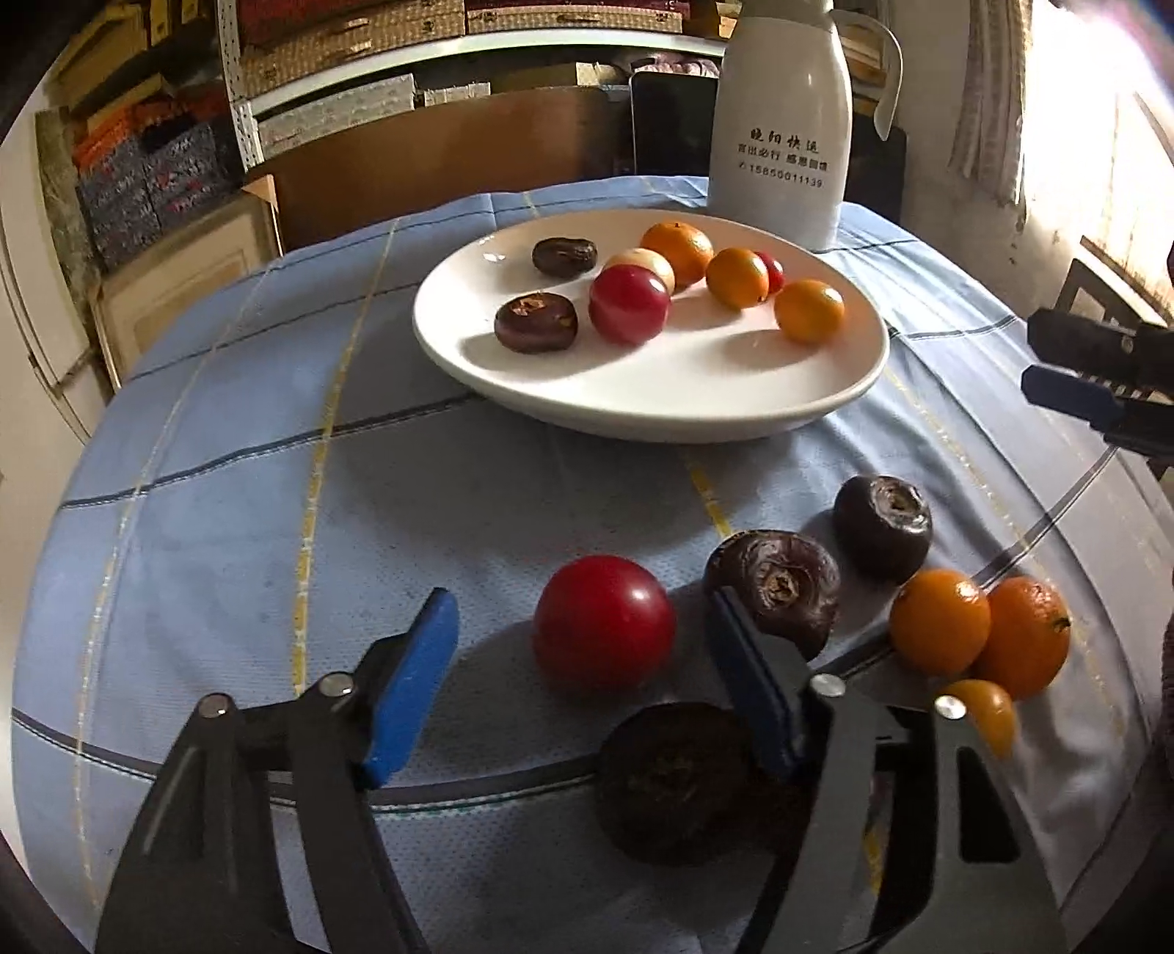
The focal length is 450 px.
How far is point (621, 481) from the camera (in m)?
0.17
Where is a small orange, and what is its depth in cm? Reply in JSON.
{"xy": [939, 617], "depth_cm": 9.9}
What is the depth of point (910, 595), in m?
0.11
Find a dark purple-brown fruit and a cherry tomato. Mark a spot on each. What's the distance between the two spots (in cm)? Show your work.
Dark purple-brown fruit: pixel (784, 577), depth ~ 12.1 cm
Cherry tomato: pixel (605, 621), depth ~ 10.2 cm
Difference across the image ~ 5.4 cm
Depth difference = 12.1 - 10.2 = 1.9 cm
Straight-line distance = sqrt(difference across the image**2 + depth difference**2) = sqrt(5.4**2 + 1.9**2) = 5.7 cm
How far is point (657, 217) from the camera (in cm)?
30.4
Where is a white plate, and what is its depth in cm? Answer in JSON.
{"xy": [719, 376], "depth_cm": 20.2}
